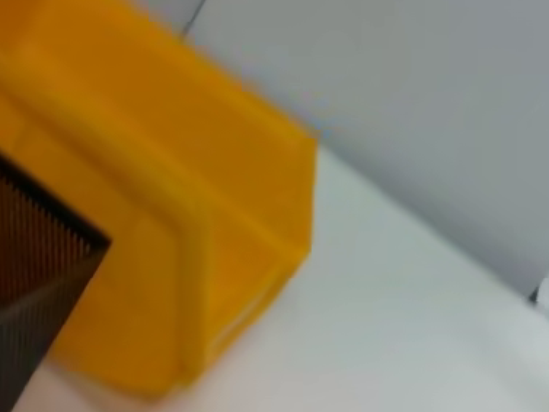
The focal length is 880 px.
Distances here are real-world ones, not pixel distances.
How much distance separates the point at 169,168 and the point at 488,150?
376 millimetres

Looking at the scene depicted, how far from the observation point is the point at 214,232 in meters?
0.508

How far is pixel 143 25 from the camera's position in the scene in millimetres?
491

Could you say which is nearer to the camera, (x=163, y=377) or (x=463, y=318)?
(x=163, y=377)

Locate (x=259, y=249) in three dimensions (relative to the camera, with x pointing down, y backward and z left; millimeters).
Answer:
(25, -499, 8)

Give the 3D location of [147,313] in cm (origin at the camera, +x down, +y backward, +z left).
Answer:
(4.7, -39.4, 5.6)

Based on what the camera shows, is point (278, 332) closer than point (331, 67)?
Yes

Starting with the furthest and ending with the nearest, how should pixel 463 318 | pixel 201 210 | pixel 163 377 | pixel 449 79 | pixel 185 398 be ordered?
pixel 449 79
pixel 463 318
pixel 185 398
pixel 163 377
pixel 201 210

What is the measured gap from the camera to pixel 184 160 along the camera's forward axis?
0.508 m

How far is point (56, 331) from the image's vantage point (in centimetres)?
34.6

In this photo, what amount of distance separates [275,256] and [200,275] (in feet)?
0.413

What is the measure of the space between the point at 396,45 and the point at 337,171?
0.406ft

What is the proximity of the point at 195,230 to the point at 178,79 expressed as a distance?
5.99 inches

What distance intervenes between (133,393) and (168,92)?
0.166m

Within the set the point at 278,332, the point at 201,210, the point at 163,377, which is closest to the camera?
the point at 201,210

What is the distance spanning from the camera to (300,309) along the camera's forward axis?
1.889 feet

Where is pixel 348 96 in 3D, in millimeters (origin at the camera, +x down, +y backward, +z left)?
(-101, -815, -69)

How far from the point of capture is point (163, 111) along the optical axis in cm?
50.1

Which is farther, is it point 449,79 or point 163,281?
point 449,79

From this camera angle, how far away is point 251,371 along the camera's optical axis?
500 millimetres

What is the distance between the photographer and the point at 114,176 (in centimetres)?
37.4

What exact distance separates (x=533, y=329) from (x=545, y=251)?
0.330 feet

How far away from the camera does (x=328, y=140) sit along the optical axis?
837mm
